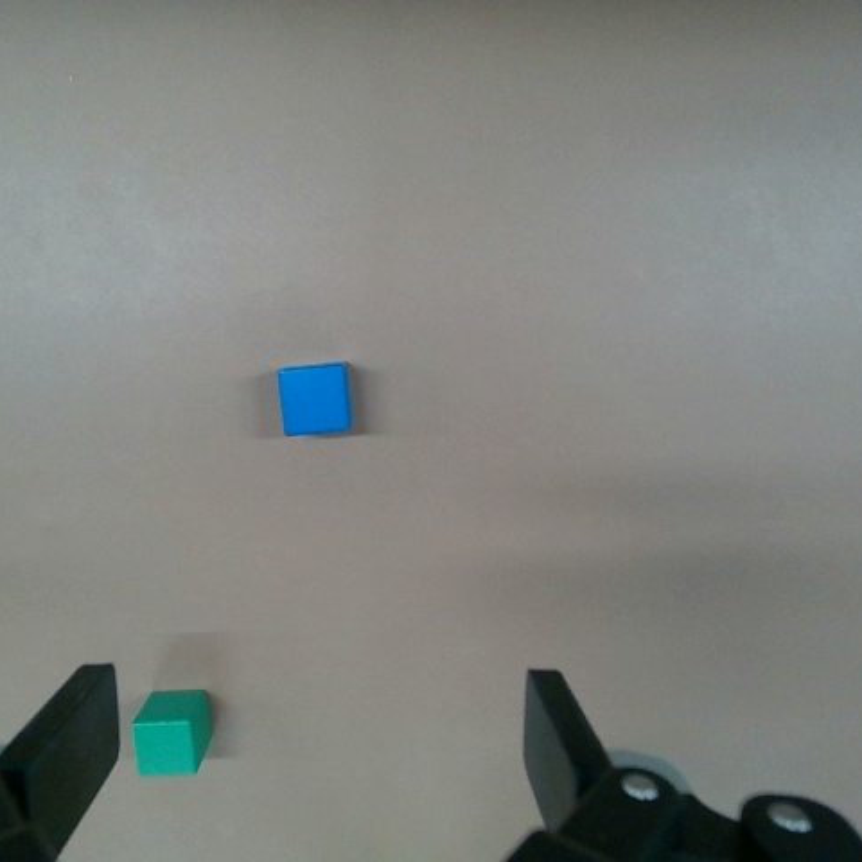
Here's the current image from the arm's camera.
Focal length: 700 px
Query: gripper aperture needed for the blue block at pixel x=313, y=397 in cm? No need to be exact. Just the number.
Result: 5
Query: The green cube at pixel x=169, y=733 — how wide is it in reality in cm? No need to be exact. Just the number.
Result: 6
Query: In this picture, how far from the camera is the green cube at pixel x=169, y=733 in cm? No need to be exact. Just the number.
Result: 56
